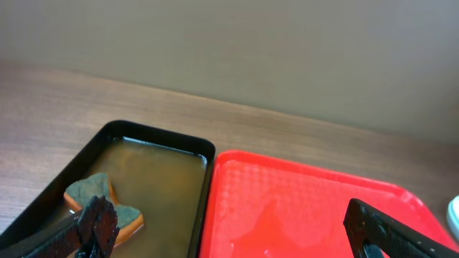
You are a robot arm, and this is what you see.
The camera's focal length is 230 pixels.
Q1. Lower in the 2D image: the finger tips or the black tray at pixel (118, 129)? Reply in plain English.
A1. The finger tips are lower in the 2D image.

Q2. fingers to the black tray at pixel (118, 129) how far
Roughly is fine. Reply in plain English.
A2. Close to 14 inches.

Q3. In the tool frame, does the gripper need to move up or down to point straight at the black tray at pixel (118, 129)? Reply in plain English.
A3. You'd move down.

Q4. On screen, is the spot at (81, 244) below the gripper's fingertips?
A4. Yes.

